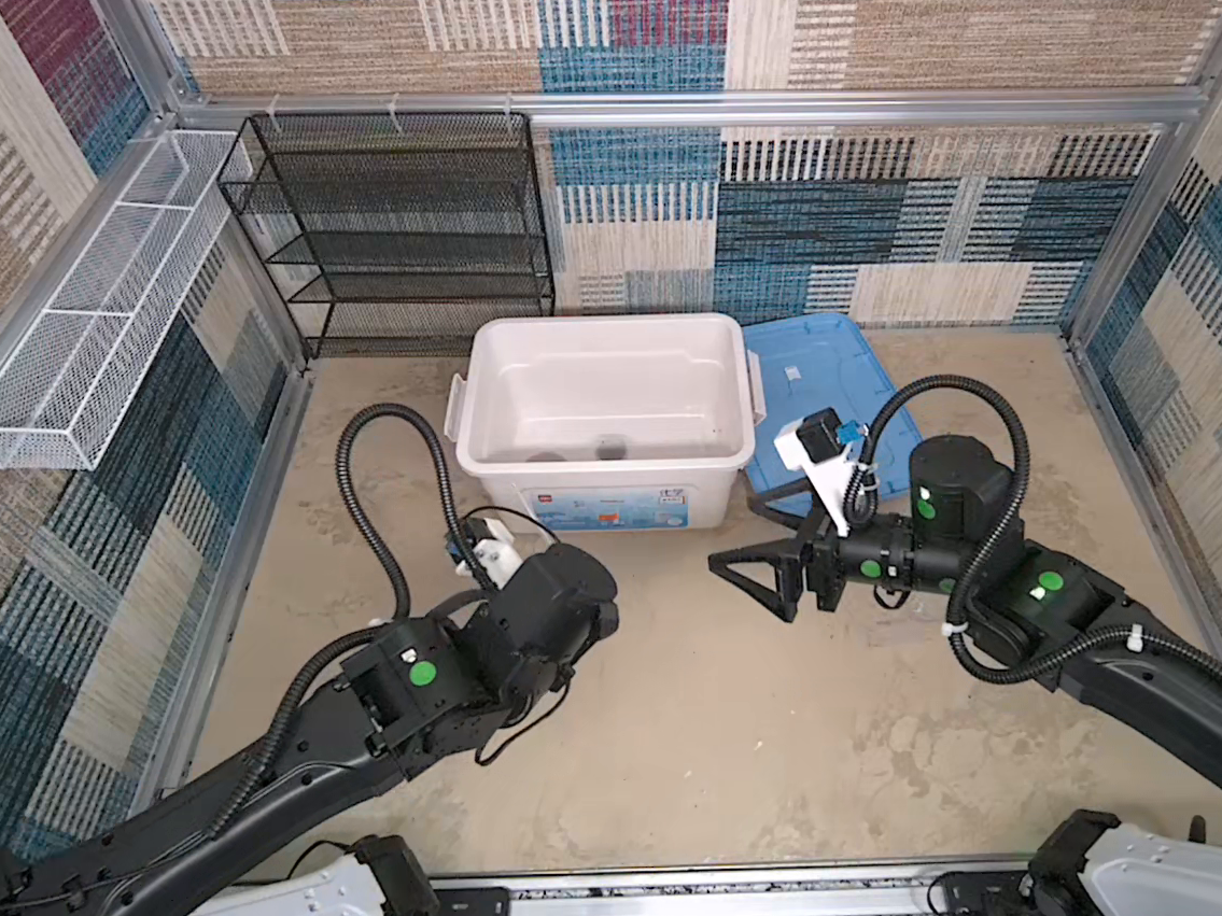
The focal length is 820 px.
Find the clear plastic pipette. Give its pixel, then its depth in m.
(603, 673), 0.903 m
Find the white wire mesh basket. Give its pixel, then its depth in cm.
(65, 393), 71.7 cm
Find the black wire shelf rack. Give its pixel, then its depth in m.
(375, 233), 1.122 m
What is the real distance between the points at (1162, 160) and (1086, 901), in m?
0.871
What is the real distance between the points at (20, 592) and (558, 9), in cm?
77.4
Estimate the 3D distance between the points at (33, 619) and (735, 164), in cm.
90.2
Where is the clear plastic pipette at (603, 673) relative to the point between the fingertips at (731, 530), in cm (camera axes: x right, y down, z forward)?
-12.4, 18.6, 20.2
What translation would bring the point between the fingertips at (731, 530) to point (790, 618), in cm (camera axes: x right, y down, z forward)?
3.9, 5.8, -7.1
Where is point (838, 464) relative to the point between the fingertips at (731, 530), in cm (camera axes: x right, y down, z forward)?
7.3, -6.1, -8.3
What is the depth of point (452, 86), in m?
0.965
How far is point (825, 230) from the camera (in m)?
1.152
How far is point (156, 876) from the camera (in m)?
0.412
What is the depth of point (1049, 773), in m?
0.837
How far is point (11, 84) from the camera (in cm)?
73.3
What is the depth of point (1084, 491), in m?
1.062
